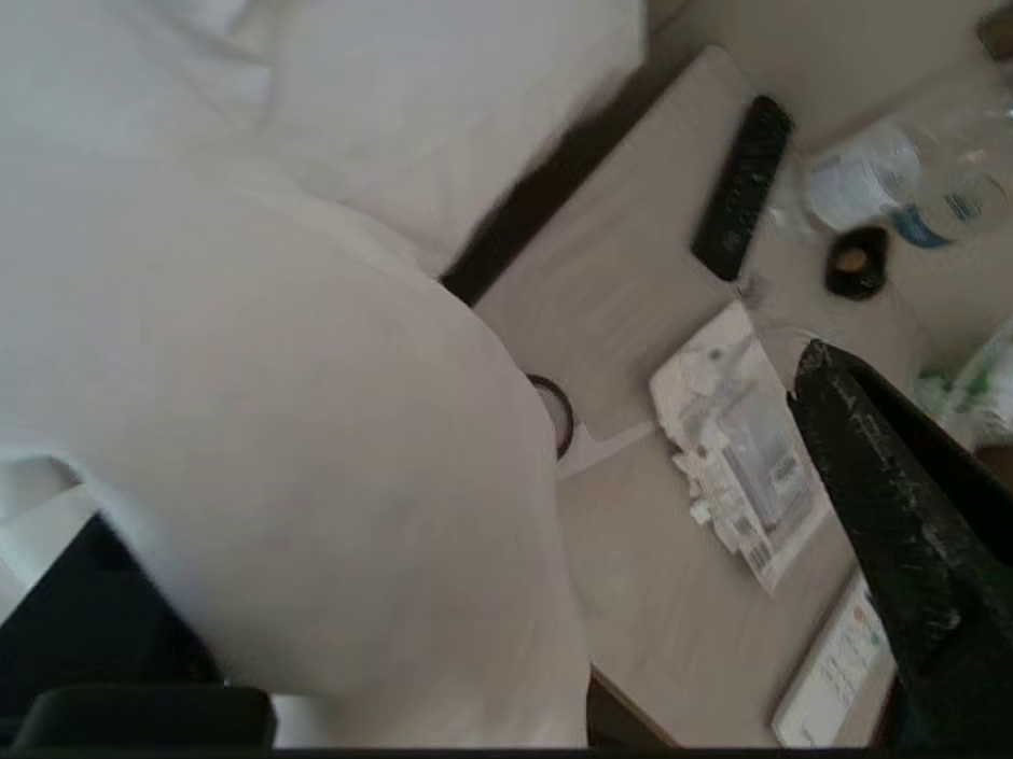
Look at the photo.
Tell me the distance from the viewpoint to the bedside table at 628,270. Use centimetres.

48 cm

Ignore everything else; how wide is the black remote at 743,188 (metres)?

0.04 m

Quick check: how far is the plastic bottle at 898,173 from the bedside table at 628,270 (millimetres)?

211 mm

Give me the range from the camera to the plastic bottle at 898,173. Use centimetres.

49 cm

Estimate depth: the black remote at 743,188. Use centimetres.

54 cm

